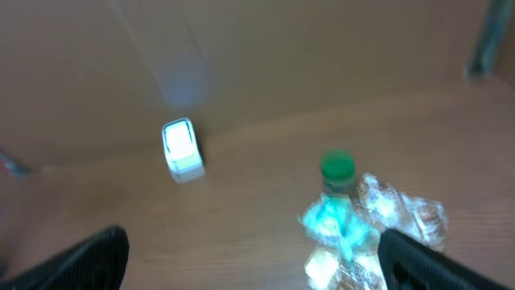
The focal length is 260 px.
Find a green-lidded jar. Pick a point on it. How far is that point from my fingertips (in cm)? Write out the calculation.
Where the fingertips would meet: pixel (254, 239), depth ≈ 9.5 cm
Green-lidded jar: pixel (336, 162), depth ≈ 51.3 cm
Forward = object depth − fingertip depth = 51.3 − 9.5 = 41.8 cm
Right of the fingertips ≈ 16.0 cm
Down from the fingertips ≈ 0.1 cm
Total distance = √(forward² + right² + down²) = √(41.8² + 16.0² + 0.1²) = 44.8 cm
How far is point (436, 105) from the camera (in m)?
0.650
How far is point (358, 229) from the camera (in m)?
0.433
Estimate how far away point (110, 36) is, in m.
0.615
